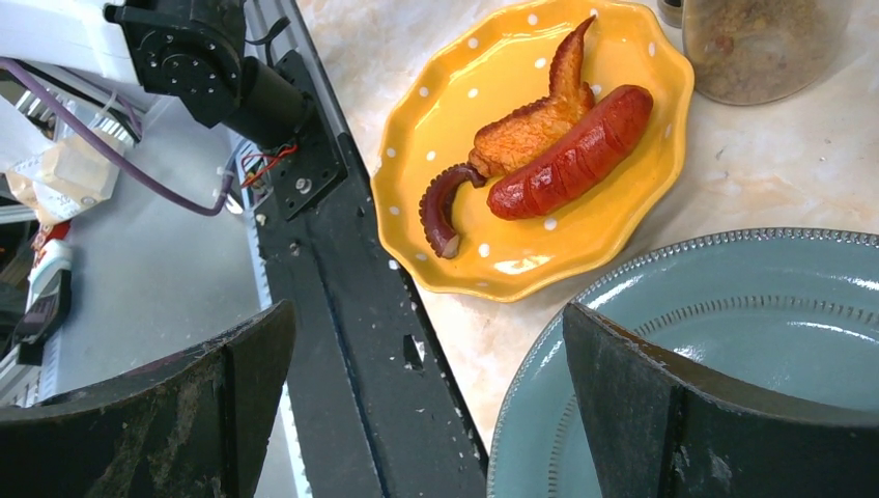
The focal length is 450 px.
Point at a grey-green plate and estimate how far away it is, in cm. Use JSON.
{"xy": [755, 300], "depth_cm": 17.9}
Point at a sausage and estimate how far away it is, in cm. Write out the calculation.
Pixel: (599, 142)
Edges: (502, 218), (652, 99)
Size in pixels = sqrt((652 - 502)^2 + (218 - 99)^2) = 191 px
Physical size: about 9.1 cm
Distance from the camera = focal length * physical size / size in pixels = 450 * 9.1 / 191 = 21.4 cm
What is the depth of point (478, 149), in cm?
25.8
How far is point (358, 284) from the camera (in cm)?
31.6
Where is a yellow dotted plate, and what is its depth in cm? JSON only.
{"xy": [483, 77], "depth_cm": 30.4}
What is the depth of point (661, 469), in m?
0.09
